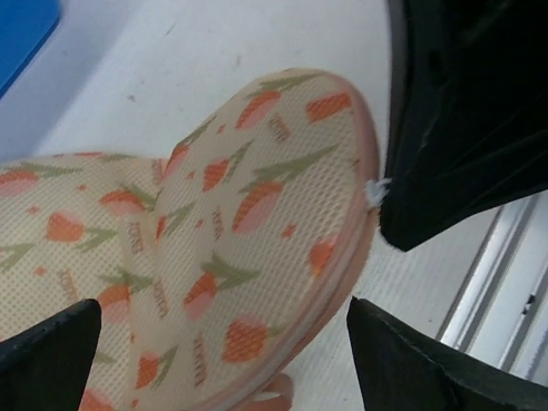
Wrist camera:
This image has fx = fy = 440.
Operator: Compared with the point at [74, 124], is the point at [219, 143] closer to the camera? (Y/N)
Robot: Y
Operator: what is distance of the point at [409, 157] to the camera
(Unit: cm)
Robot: 13 cm
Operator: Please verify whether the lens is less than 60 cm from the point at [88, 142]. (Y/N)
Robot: Y
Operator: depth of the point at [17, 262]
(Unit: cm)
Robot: 24 cm
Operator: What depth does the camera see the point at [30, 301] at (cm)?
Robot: 24 cm
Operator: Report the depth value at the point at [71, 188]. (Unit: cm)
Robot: 26 cm
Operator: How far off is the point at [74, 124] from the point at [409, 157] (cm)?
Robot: 26 cm
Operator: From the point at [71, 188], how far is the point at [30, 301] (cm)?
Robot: 7 cm
